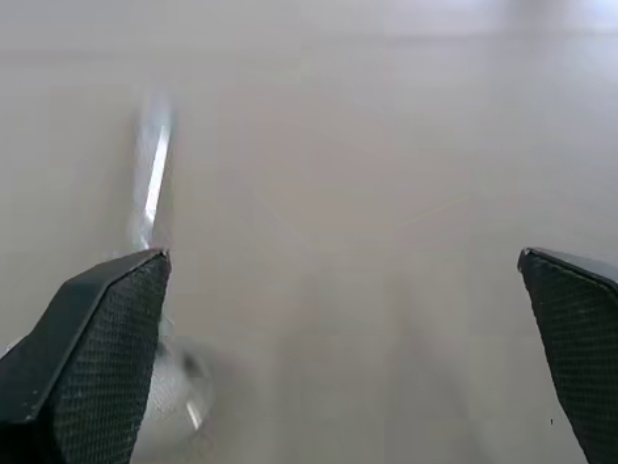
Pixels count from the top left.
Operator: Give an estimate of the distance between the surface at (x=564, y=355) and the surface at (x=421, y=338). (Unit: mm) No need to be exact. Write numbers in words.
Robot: Forty-five millimetres.
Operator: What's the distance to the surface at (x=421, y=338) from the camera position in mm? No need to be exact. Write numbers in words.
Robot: One hundred twenty-nine millimetres.
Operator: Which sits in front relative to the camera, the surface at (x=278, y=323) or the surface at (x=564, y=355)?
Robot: The surface at (x=564, y=355).
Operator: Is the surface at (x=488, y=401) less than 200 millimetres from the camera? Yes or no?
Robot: Yes.
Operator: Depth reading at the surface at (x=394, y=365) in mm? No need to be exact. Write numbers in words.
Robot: One hundred twenty-five millimetres.
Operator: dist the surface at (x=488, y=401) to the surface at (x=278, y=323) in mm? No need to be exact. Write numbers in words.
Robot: Fifty-four millimetres.
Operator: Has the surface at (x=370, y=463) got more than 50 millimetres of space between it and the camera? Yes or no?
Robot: Yes.
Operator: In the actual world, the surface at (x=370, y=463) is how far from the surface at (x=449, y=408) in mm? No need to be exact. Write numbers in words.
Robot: Twenty-one millimetres.
